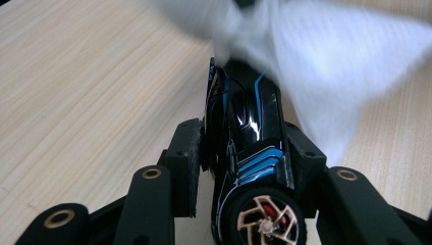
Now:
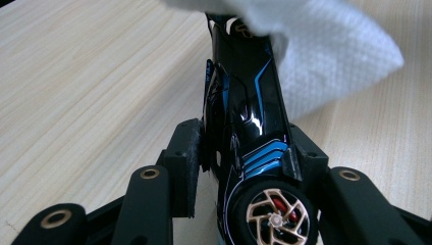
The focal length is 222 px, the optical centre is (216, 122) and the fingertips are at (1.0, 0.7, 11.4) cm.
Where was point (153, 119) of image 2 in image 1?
[154, 116]
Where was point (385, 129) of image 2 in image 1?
[383, 127]
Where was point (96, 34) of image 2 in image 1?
[102, 26]
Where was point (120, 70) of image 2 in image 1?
[127, 62]
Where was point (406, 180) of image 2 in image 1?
[401, 178]
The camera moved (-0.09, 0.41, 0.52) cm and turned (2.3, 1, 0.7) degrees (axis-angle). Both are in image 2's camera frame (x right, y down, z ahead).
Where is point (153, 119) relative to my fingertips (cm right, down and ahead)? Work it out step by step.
Match in image 1: (154, 116)
Lens distortion: small
Without the rotation = (154, 116) rotated by (-2.3, -1, -0.7) degrees = (150, 126)
Parallax in y = 126 - 119 = 7 px, too small to triangulate
Estimated depth ≈ 16.5 cm
Right of the camera = (x - centre x) · depth / focal length = (153 - 216) · 16.5 / 222 = -4.7 cm
Down from the camera = (y - centre y) · depth / focal length = (119 - 122) · 16.5 / 222 = -0.2 cm
From the fingertips = (right, down, depth) - fingertips = (-4.7, -0.2, 16.5) - (1.0, 0.7, 11.4) = (-5.7, -0.9, 5.1) cm
If I closed now, would that point be between the fingertips? no
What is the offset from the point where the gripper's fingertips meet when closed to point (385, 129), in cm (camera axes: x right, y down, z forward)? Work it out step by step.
Match in image 1: (383, 127)
Lens distortion: small
Without the rotation = (383, 127) rotated by (-2.3, -1, -0.7) degrees = (377, 134)
Parallax in x = 377 - 385 = -8 px, too small to triangulate
Estimated depth ≈ 14.8 cm
Right of the camera = (x - centre x) · depth / focal length = (385 - 216) · 14.8 / 222 = 11.3 cm
Down from the camera = (y - centre y) · depth / focal length = (129 - 122) · 14.8 / 222 = 0.5 cm
From the fingertips = (right, down, depth) - fingertips = (11.3, 0.5, 14.8) - (1.0, 0.7, 11.4) = (10.3, -0.2, 3.4) cm
If I closed now, would that point be between the fingertips? no
